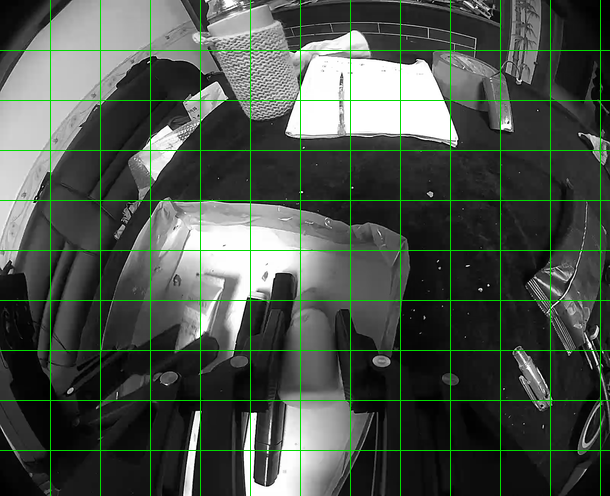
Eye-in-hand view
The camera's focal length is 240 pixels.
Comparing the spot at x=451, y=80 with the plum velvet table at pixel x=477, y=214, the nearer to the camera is the plum velvet table at pixel x=477, y=214.
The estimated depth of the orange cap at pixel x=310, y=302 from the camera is 12.8 centimetres.
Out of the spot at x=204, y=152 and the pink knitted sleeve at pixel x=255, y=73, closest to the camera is the pink knitted sleeve at pixel x=255, y=73.
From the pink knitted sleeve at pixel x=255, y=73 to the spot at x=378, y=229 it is 20.9 centimetres.
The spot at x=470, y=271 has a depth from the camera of 13.3 centimetres.
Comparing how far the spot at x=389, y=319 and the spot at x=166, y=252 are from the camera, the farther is the spot at x=166, y=252.
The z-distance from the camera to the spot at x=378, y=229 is 11.5 centimetres.
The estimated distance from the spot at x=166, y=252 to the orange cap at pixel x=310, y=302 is 13.1 centimetres.
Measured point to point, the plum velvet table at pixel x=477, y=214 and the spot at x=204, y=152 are 29.4 centimetres apart.
